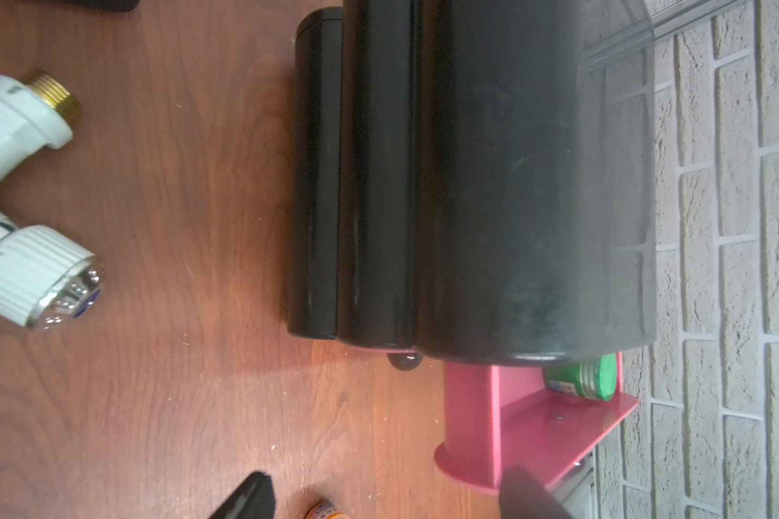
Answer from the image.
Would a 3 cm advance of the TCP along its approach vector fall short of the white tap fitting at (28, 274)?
yes
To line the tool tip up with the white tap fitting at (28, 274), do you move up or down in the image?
up
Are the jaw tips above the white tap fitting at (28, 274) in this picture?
no
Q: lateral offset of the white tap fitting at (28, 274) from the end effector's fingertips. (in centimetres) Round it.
left by 14
